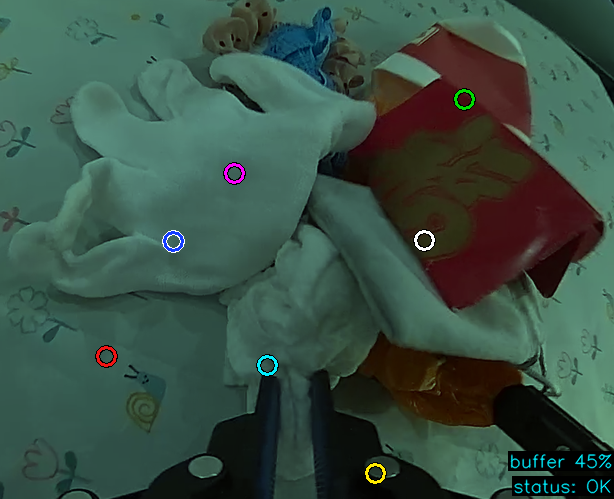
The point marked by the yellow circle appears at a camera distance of 75mm.
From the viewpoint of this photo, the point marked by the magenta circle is 126mm away.
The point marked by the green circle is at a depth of 130mm.
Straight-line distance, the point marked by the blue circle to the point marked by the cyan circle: 49mm.
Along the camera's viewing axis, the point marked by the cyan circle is 126mm out.
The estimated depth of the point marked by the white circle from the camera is 122mm.
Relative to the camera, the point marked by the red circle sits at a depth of 126mm.
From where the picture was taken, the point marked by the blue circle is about 130mm away.
